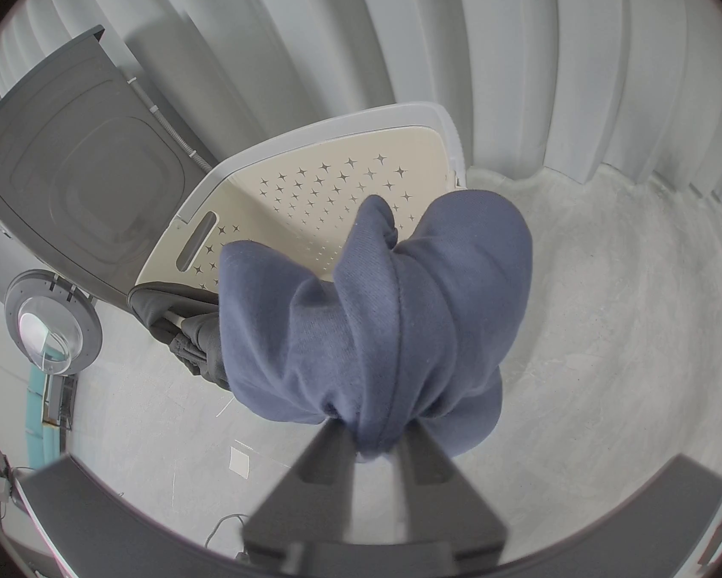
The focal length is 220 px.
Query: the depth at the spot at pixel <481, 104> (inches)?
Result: 14.7 inches or so.
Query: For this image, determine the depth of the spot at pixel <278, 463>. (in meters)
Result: About 0.391 meters from the camera.
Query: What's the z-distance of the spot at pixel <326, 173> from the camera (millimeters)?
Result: The spot at pixel <326, 173> sits about 284 millimeters away.
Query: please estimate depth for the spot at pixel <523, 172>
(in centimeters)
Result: 46.1 centimeters.
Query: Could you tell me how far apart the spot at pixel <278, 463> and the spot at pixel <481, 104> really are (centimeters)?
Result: Approximately 92.0 centimeters.
